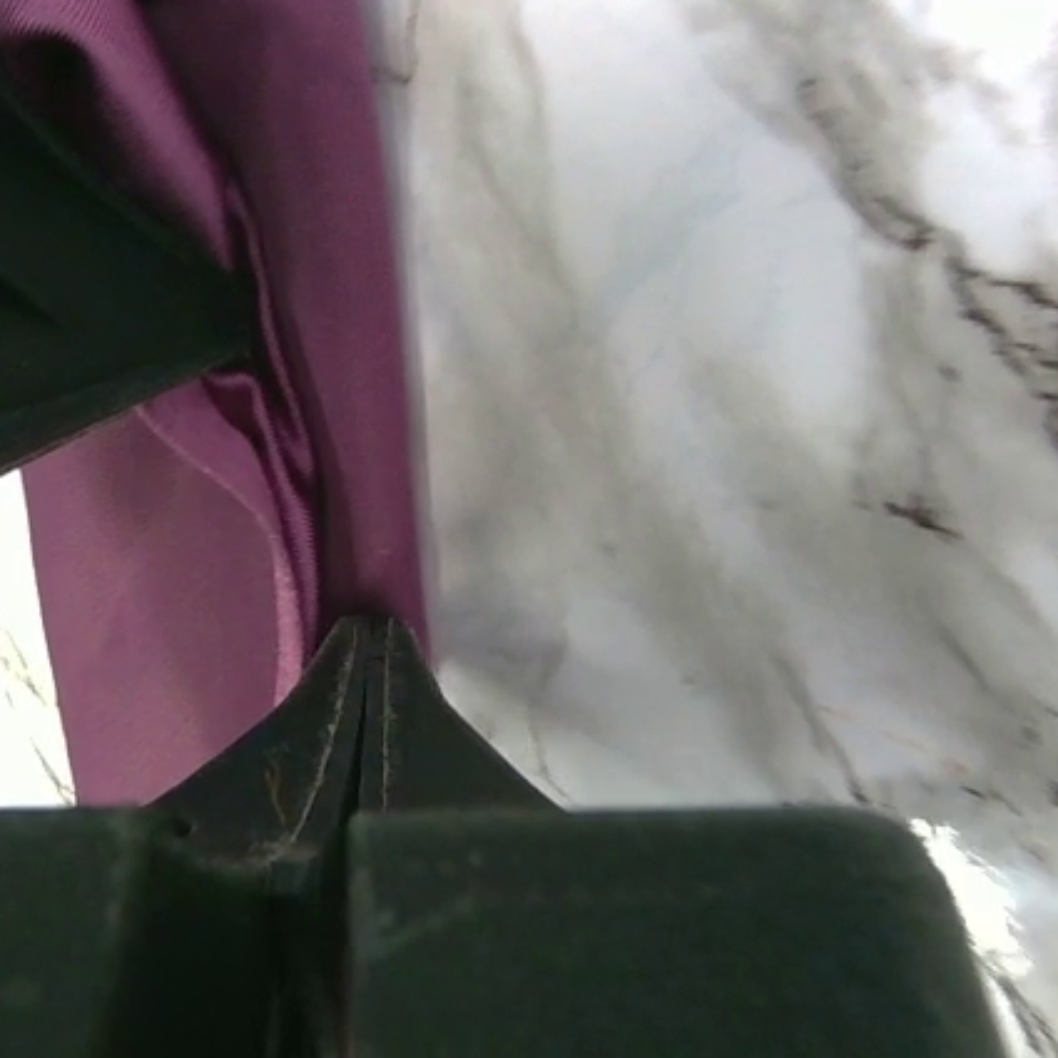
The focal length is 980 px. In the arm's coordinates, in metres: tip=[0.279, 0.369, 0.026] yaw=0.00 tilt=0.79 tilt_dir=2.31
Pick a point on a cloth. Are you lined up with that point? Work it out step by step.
Cloth: at (240, 514)
Going straight down, the gripper lands at: (411, 619)
Offset right in the image ~ -0.029 m
Offset up in the image ~ 0.014 m
Image right, in the arm's axes = (cos(yaw), sin(yaw)) = (cos(0.00), sin(0.00)) = (1.000, 0.000)
Image up, in the arm's axes = (-sin(yaw), cos(yaw)) = (0.000, 1.000)
Move = offset right * image right + offset up * image up = -0.029 * (1.000, 0.000) + 0.014 * (0.000, 1.000) = (-0.029, 0.014) m
Target = tip + move = (0.279, 0.369) + (-0.029, 0.014) = (0.250, 0.383) m
Distance to move = sqrt((-0.029)**2 + 0.014**2) = 0.032 m
Lined up (within 0.02 m)? 0.032 >= 0.02, so no
